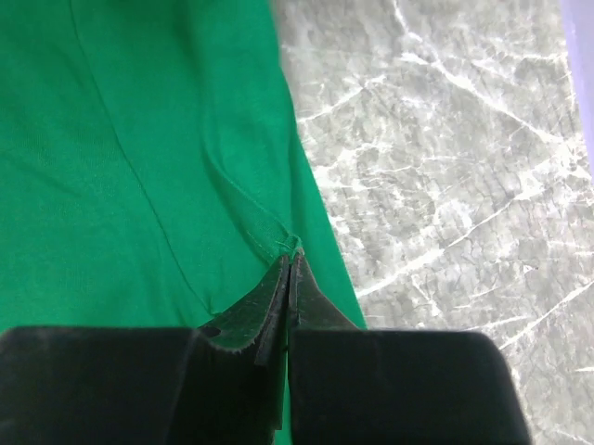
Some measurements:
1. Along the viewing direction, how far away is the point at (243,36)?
0.21 meters
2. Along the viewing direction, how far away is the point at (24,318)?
0.18 meters
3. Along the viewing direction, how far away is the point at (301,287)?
0.11 meters
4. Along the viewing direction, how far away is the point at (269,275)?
0.12 meters
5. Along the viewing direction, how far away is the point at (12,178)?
0.18 meters
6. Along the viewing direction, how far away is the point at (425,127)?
0.26 meters
